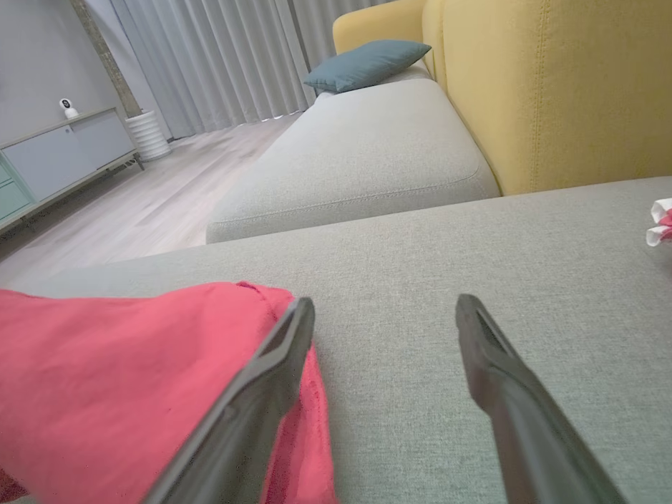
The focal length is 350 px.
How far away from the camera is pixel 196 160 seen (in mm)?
2943

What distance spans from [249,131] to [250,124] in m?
0.310

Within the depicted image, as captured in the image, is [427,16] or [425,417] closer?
[425,417]

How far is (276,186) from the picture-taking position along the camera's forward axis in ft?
2.320

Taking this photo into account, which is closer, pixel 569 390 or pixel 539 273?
pixel 569 390

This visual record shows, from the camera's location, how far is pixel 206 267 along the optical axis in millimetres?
438

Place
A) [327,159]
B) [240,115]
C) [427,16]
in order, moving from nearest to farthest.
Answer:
[327,159], [427,16], [240,115]

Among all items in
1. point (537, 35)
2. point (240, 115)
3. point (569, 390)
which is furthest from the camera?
point (240, 115)

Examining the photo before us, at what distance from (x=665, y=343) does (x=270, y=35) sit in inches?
152.87

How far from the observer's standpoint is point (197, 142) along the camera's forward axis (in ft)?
11.687

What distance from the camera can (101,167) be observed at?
2.707 m

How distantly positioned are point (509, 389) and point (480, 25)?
2.550 feet

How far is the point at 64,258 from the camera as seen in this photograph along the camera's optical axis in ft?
5.796

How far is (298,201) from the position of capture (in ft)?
2.155

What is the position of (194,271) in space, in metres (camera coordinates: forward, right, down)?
(0.435, -0.165, 0.024)

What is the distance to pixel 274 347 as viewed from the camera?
89 mm

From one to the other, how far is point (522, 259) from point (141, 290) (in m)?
0.407

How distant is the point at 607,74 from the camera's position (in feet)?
1.333

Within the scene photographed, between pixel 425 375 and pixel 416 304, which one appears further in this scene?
pixel 416 304

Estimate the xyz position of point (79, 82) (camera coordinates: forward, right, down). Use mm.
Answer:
(3045, -2004, -1322)

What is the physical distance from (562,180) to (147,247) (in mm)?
1605

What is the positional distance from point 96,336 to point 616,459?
293 mm

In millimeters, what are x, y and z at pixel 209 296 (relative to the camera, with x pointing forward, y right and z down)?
(267, -91, 33)
